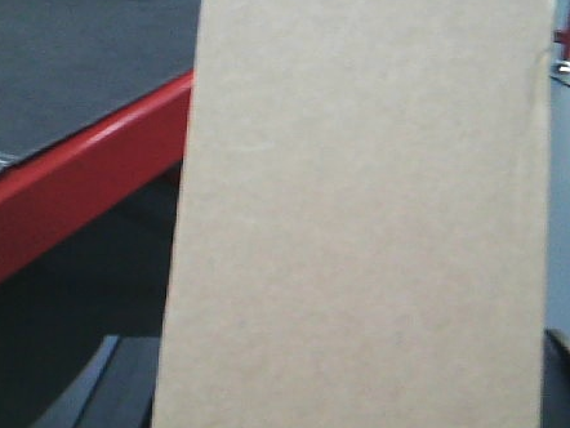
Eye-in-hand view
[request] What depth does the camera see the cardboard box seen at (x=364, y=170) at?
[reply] About 8.4 centimeters from the camera.
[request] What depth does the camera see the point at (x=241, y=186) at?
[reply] About 8.6 centimeters from the camera.
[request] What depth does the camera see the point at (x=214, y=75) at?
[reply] About 8.9 centimeters from the camera.
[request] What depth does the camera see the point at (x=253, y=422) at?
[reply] About 8.2 centimeters from the camera.
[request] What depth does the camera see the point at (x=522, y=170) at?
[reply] About 8.2 centimeters from the camera.
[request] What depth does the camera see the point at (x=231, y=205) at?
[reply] About 8.6 centimeters from the camera.
